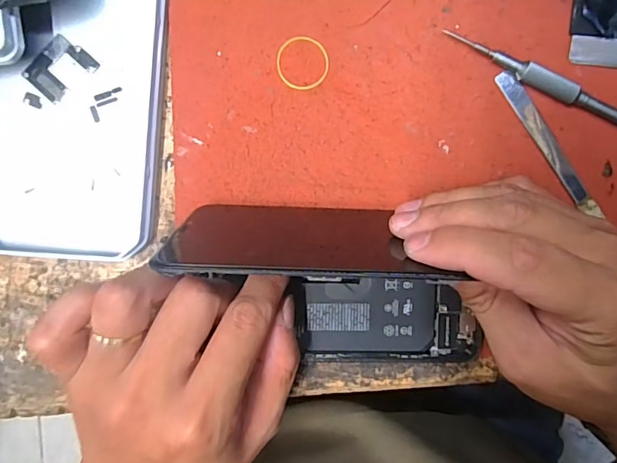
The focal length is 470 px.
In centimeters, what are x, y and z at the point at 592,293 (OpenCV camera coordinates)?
(10.4, 2.2, 16.6)

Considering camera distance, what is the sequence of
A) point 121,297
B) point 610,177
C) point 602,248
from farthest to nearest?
point 610,177, point 121,297, point 602,248

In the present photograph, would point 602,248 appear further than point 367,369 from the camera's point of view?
No

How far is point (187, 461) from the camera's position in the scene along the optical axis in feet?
0.69

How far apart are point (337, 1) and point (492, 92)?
3.93 inches

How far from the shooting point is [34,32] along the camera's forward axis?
257 mm

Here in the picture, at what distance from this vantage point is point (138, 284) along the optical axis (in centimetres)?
20.8

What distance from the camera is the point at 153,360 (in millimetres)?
210

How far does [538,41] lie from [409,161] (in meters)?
0.10

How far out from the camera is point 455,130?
0.830ft

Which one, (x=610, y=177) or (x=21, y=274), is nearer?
(x=610, y=177)

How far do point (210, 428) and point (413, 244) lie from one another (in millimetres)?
111

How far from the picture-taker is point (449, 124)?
0.25 metres

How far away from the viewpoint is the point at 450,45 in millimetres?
247

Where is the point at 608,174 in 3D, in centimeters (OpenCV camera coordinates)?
(17.1, -3.3, 25.1)

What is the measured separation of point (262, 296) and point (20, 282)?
14.6cm

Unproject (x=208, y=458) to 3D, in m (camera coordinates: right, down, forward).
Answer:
(-0.040, 0.092, 0.213)

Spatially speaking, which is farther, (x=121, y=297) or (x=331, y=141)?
(x=331, y=141)

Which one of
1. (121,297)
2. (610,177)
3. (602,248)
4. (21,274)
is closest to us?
(602,248)

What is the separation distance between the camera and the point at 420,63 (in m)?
0.25

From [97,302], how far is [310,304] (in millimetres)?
105

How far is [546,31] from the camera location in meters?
0.24

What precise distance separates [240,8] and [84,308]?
168 millimetres
